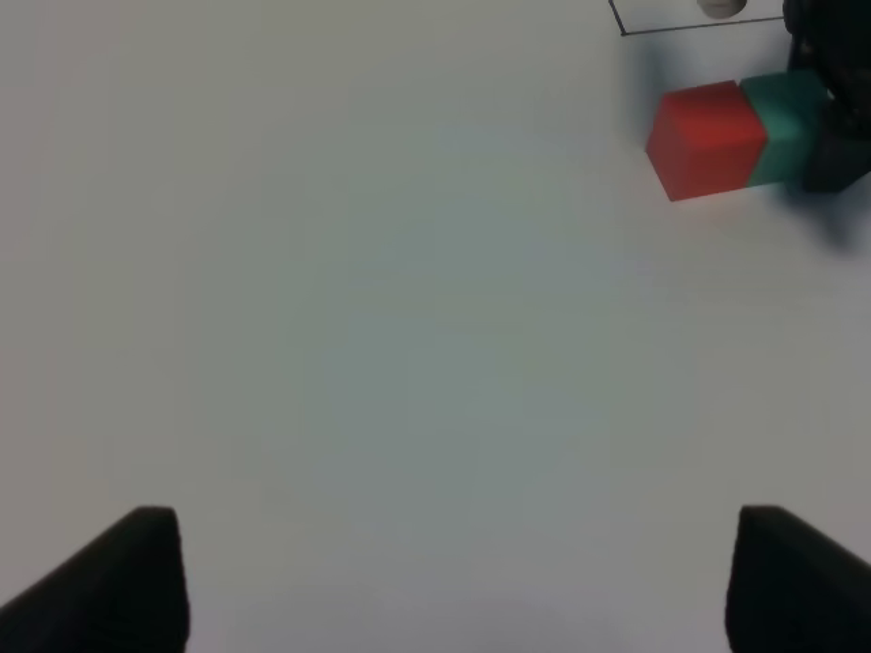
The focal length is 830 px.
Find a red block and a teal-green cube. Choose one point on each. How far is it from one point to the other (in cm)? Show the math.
Red block: pixel (705, 143), depth ≈ 39.0 cm
Teal-green cube: pixel (784, 98), depth ≈ 39.6 cm
Gap across the image ≈ 4.5 cm
Depth gap = 39.6 - 39.0 = 0.6 cm
Straight-line distance = sqrt(gap across the image^2 + depth gap^2) = sqrt(4.5^2 + 0.6^2) = 4.5 cm
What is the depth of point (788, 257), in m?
0.396
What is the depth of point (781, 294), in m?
0.385
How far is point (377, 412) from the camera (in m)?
0.355
